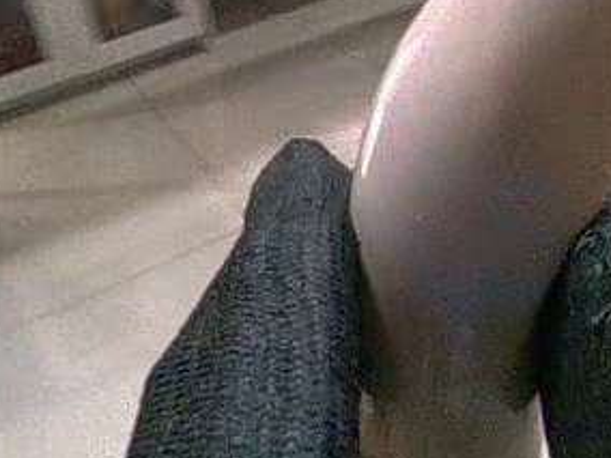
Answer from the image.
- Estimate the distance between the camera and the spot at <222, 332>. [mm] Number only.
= 66
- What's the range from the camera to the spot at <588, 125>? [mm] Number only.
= 65
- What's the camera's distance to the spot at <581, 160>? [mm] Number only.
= 68
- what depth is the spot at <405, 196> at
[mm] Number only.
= 74
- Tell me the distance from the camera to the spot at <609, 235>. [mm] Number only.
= 73
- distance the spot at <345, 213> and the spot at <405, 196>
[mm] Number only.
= 8
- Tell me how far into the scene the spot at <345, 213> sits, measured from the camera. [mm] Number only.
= 80
